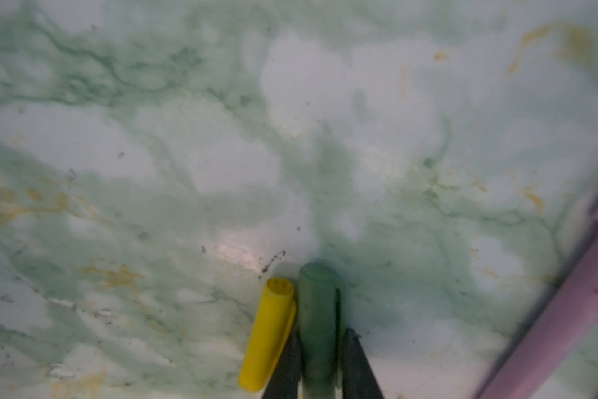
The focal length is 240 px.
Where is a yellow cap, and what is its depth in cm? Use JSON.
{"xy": [276, 311], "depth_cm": 8.3}
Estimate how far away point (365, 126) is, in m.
0.075
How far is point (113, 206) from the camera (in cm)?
8.5
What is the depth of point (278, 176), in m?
0.080
